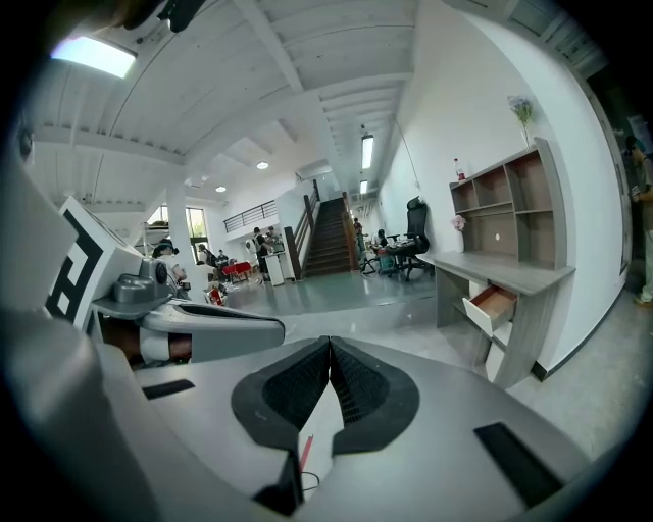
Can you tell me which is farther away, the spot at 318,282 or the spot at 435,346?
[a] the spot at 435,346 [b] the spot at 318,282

[b]

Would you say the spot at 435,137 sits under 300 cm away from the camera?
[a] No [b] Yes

[b]

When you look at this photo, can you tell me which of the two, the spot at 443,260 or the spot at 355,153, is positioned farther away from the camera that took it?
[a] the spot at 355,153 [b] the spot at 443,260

[a]

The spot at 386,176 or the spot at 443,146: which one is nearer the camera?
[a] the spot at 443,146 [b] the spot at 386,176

[a]

